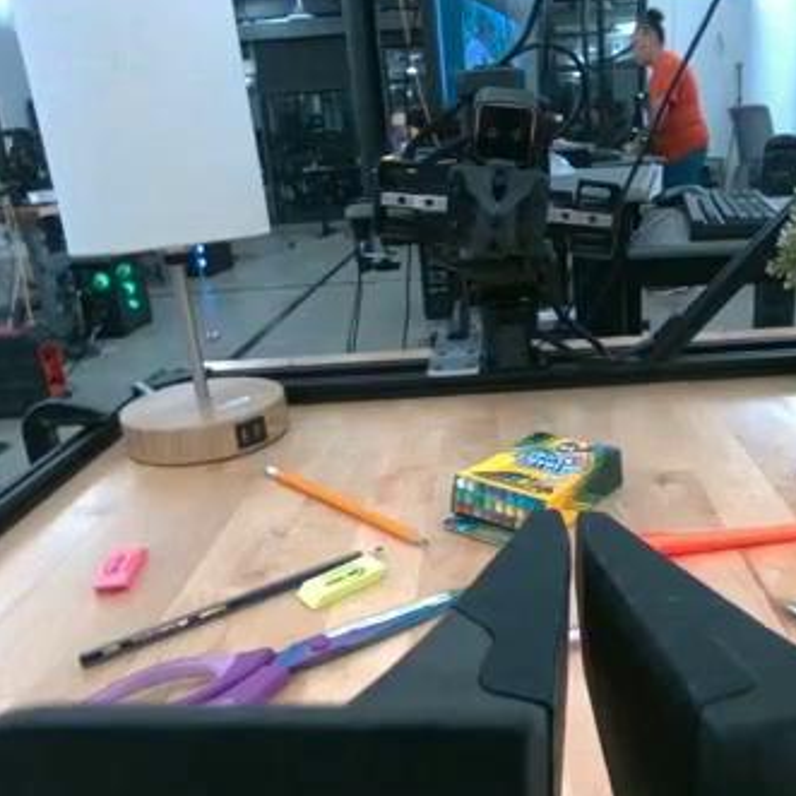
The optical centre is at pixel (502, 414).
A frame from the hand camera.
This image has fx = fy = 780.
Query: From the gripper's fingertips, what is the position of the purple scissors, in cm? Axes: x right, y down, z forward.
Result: (-13.0, 10.4, 25.6)
